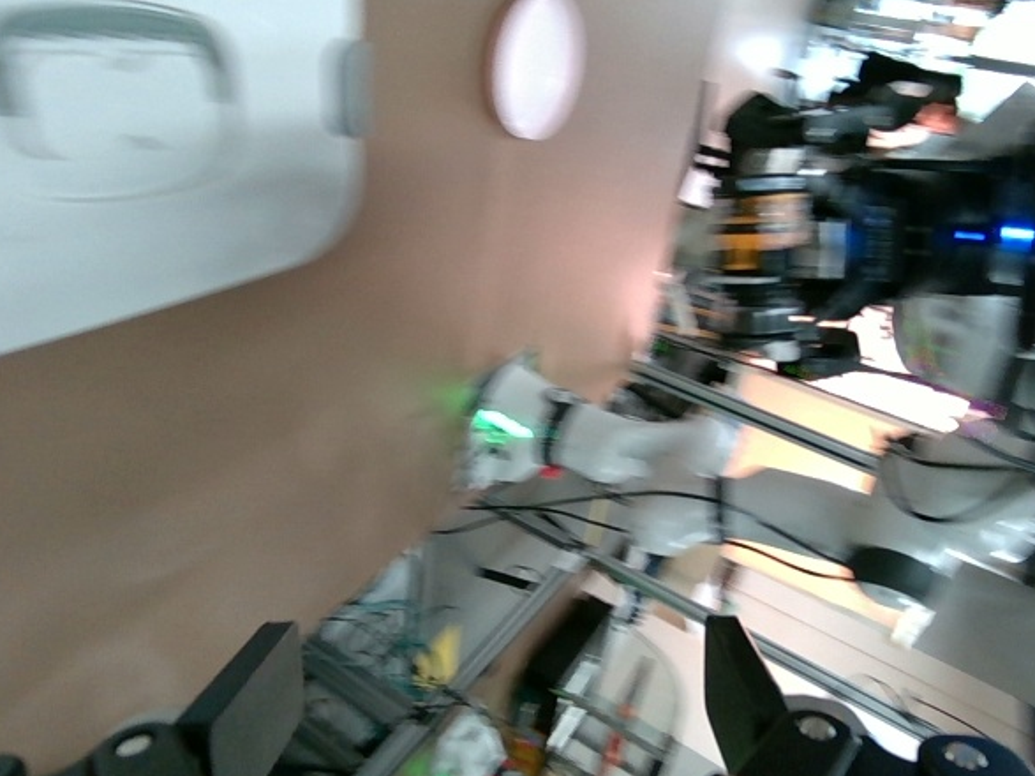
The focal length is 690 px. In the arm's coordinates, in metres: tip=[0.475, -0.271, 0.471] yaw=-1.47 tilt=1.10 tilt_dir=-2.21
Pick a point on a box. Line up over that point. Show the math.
Box: pixel (138, 136)
Going straight down, the gripper lands: left of the picture
Gap right in the picture: about 0.113 m
Gap up in the picture: about 0.009 m
Picture right, in the arm's axes = (cos(yaw), sin(yaw)) = (cos(-1.47), sin(-1.47)) = (0.101, -0.995)
Picture up, in the arm's axes = (-sin(yaw), cos(yaw)) = (0.995, 0.101)
Move = gap right * picture right + gap up * picture up = 0.113 * (0.101, -0.995) + 0.009 * (0.995, 0.101) = (0.020, -0.112) m
New position = tip + move = (0.475, -0.271) + (0.020, -0.112) = (0.495, -0.383) m
Distance to move = sqrt(0.020^2 + (-0.112)^2) = 0.114 m
Lined up before moving (within 0.02 m)? 0.114 >= 0.02, so no
